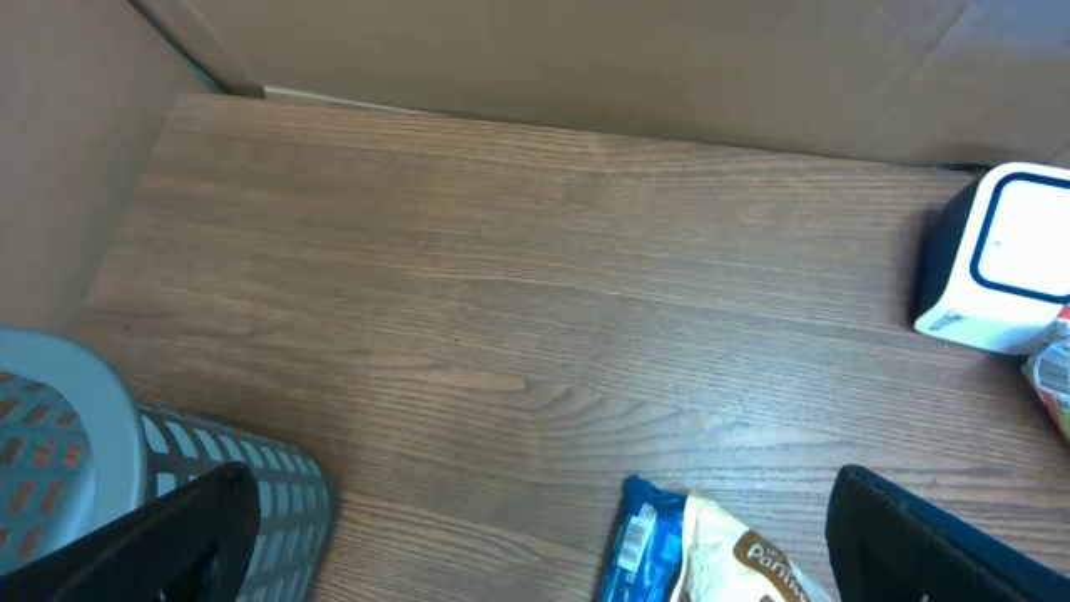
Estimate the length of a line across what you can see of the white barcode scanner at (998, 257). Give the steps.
Actual size: about 13.9 cm
Edge pixels: (987, 348), (1010, 165)
Size in the image = sqrt((1010 - 987)^2 + (348 - 165)^2) = 184 px
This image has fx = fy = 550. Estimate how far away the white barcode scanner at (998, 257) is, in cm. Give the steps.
Distance = focal length * actual size / size in the image = 550 * 13.9 / 184 = 41.5 cm
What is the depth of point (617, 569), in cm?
40.4
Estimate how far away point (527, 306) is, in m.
0.500
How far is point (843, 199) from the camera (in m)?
0.492
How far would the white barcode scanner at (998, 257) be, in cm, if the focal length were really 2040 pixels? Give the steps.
Distance = focal length * actual size / size in the image = 2040 * 13.9 / 184 = 154.1 cm
